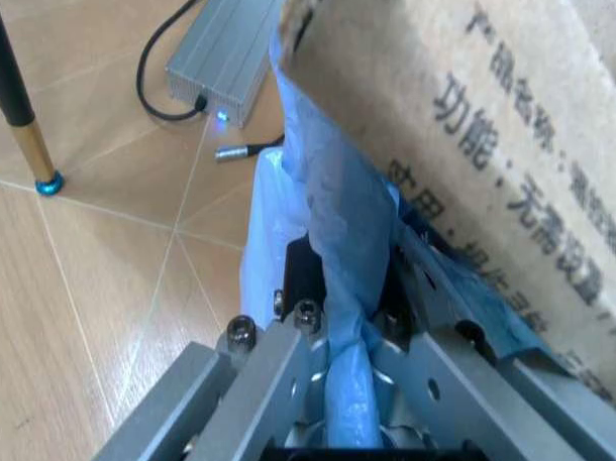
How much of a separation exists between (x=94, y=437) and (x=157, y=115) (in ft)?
1.131

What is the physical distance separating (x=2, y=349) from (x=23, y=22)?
428 millimetres

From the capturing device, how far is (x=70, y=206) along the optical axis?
0.455 metres

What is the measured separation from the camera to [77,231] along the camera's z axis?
0.444m

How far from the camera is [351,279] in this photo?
9.6cm

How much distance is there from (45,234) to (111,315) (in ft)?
0.424

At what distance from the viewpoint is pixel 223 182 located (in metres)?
0.509

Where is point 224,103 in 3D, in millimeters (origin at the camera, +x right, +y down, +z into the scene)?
(-134, -153, 526)

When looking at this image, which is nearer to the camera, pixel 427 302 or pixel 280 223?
pixel 427 302

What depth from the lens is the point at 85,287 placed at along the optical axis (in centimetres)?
42.1

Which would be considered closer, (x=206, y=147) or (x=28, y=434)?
(x=28, y=434)

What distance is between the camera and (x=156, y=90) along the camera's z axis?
0.549 m

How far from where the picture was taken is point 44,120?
19.53 inches

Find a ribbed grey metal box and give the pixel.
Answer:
(220,50)

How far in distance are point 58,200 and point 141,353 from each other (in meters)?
0.212

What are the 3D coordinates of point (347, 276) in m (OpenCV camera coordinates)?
(0.012, 0.010, 0.096)

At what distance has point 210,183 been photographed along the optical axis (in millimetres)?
505

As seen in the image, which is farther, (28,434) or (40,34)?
(40,34)
